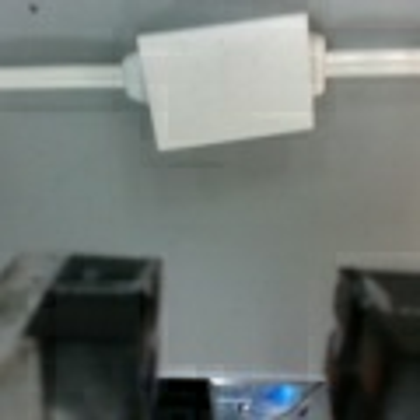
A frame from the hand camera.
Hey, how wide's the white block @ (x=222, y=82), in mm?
around 30 mm

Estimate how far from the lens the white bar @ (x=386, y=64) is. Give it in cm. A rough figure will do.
around 15 cm

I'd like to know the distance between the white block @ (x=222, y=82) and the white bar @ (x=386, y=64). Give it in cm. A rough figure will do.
around 5 cm

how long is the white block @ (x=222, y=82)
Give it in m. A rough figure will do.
around 0.04 m

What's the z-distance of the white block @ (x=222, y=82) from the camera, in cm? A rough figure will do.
around 14 cm

